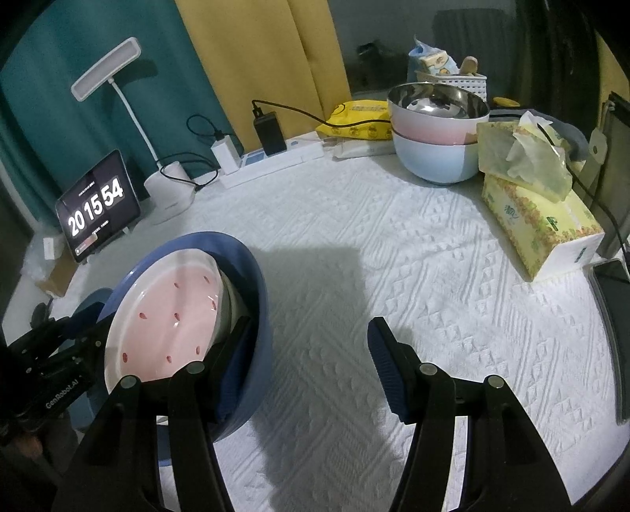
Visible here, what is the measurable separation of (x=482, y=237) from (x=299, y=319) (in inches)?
7.31

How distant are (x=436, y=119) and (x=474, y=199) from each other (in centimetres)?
10.4

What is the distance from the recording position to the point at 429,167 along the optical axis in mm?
223

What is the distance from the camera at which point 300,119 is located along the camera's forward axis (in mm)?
383

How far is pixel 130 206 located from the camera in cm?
40.1

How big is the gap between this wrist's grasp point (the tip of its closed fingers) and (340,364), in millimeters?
54

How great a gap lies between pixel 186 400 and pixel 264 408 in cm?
11.4

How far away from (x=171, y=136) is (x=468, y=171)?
500 millimetres

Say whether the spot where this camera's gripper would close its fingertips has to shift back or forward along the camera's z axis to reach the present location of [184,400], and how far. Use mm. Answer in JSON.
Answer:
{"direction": "back", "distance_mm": 72}

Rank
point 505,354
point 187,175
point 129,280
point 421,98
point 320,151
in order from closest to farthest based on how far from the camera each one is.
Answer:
point 505,354
point 129,280
point 421,98
point 320,151
point 187,175

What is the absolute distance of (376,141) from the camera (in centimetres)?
32.7

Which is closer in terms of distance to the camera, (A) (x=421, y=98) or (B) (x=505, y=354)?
(B) (x=505, y=354)

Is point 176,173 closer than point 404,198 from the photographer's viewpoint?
No

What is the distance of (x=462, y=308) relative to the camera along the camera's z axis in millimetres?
156

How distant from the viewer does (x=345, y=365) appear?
0.158 meters

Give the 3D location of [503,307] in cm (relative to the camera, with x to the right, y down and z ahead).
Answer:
(14.8, 3.9, 14.2)

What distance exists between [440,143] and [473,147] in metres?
0.037

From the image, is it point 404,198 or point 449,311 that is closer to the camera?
point 449,311

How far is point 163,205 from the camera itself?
0.409 metres

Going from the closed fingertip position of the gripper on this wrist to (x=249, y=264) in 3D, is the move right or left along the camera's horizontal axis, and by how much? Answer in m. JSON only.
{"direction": "left", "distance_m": 0.037}

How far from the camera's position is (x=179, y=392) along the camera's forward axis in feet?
0.197

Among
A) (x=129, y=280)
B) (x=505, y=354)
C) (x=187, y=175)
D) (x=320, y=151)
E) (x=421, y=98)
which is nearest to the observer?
(x=505, y=354)

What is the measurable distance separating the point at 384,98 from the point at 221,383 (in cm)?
69.5

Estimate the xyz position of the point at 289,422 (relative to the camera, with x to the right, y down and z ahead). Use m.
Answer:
(-0.015, 0.114, 0.139)

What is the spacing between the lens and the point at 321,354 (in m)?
0.169

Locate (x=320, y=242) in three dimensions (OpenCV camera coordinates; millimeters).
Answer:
(9, -15, 247)

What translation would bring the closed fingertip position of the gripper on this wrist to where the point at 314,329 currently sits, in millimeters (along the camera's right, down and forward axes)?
(1, 20, 56)
